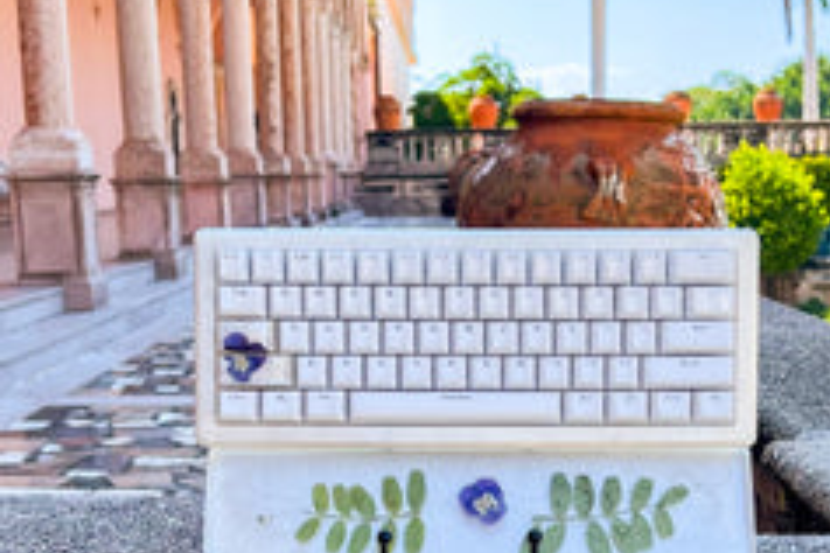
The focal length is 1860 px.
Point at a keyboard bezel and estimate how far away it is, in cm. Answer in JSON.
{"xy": [474, 435], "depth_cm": 104.9}
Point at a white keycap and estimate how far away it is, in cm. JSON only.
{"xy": [457, 407], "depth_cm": 105.0}
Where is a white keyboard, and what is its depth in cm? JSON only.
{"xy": [478, 337], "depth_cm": 106.1}
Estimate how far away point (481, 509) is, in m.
1.05
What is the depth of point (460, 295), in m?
1.06
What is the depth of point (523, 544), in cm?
105.8
